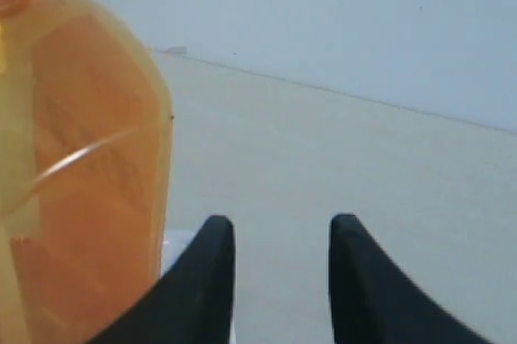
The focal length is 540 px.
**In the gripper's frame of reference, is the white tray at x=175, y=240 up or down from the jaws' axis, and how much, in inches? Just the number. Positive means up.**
-5.0

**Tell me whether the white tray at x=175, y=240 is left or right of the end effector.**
left

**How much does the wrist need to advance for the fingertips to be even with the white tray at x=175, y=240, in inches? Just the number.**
7.6

